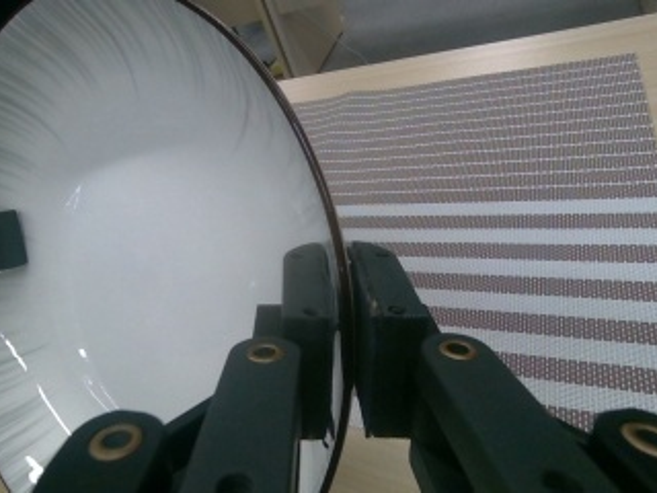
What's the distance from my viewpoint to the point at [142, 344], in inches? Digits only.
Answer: 6.7
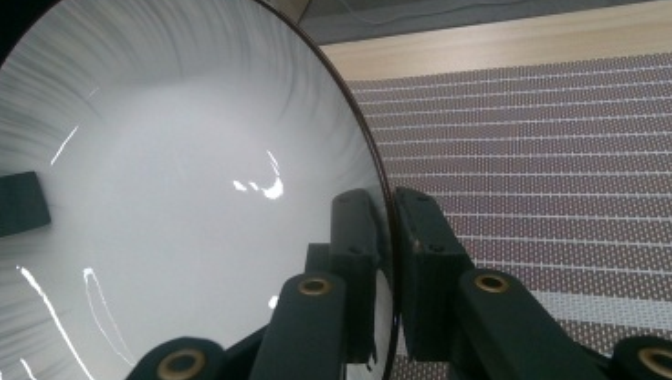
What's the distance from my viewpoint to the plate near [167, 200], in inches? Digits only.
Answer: 6.6
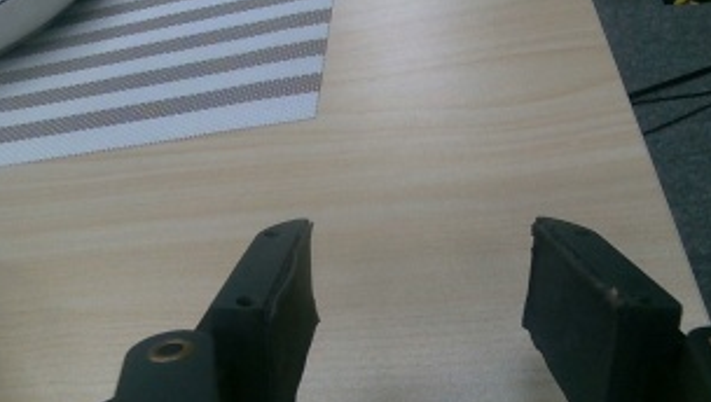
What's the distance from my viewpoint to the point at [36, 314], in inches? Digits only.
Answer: 6.9
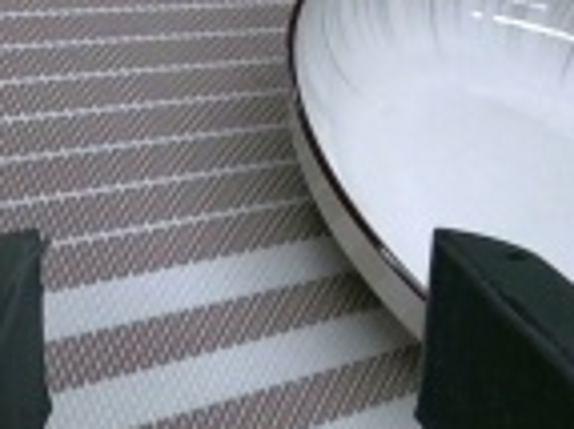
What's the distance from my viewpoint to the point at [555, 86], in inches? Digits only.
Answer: 11.7
